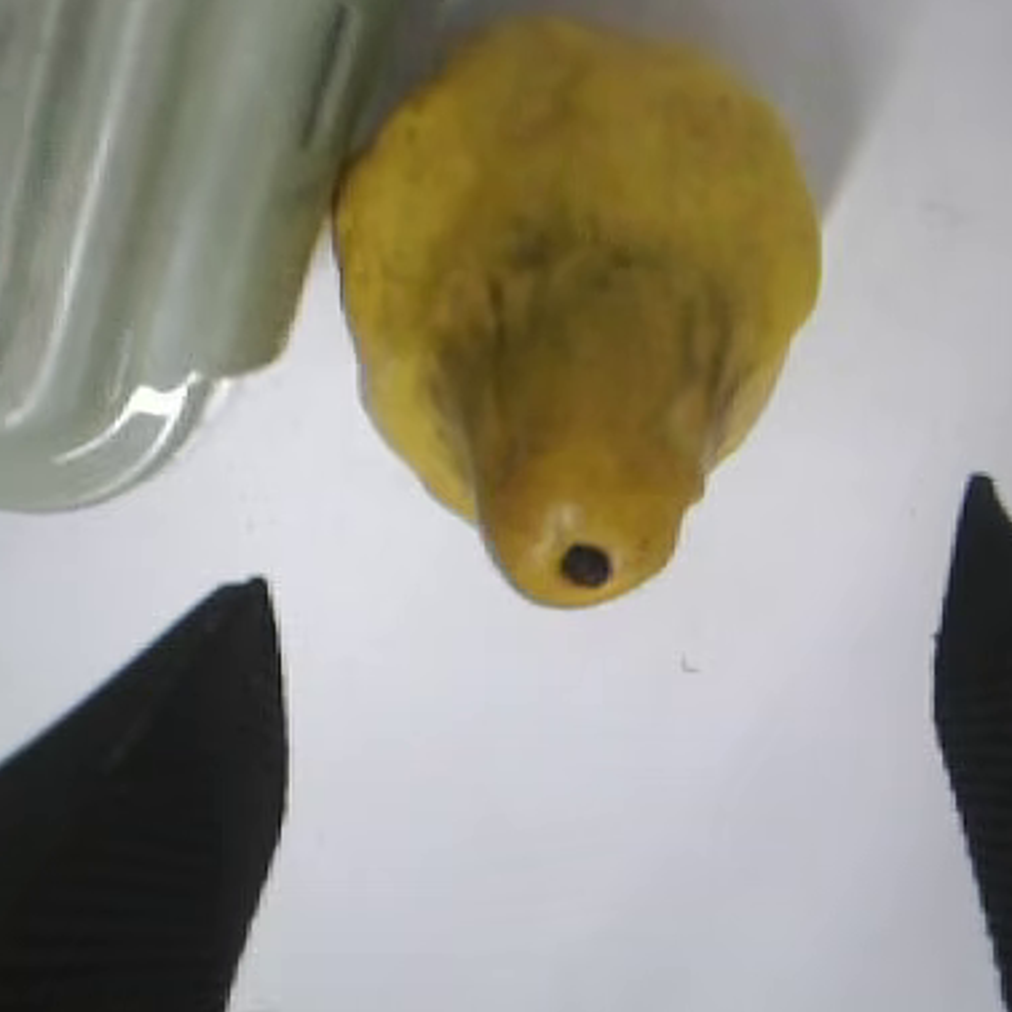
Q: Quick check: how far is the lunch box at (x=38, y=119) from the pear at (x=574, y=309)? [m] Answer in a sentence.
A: The real-world distance between the lunch box at (x=38, y=119) and the pear at (x=574, y=309) is approximately 0.068 metres.
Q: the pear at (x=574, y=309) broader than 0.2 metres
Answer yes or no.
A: no
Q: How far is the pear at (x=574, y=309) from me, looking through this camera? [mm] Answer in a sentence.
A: From the viewpoint of this photo, the pear at (x=574, y=309) is 155 millimetres away.
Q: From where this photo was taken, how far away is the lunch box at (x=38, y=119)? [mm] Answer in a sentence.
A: In this image, the depth of the lunch box at (x=38, y=119) is roughly 158 millimetres.
